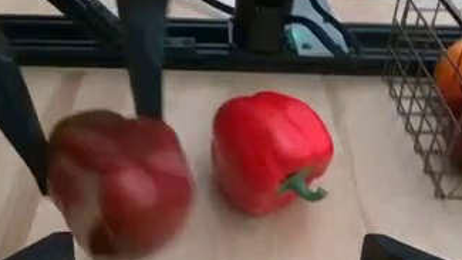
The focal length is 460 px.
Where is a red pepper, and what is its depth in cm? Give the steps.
Pixel: (270, 134)
Endpoints: (212, 153), (333, 153)
Apparent span = 333 - 212 = 121 px
Real span ≈ 8.0 cm
Distance = focal length × real span / apparent span = 460 × 8.0 / 121 = 30.4 cm
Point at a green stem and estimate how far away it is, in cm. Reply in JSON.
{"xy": [296, 181], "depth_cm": 29.7}
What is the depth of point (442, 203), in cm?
33.8
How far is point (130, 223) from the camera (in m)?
0.126
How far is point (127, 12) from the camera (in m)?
0.161
